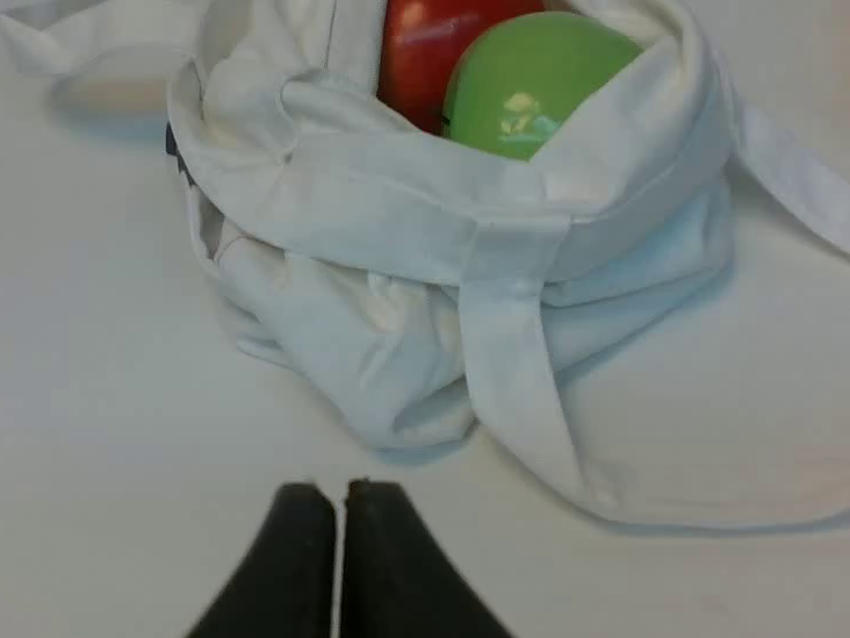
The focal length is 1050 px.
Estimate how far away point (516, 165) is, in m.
0.28
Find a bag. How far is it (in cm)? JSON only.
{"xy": [432, 267], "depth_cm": 28.5}
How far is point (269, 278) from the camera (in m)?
0.30
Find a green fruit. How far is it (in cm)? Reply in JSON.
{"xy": [546, 56], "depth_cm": 30.9}
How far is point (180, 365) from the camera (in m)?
0.33
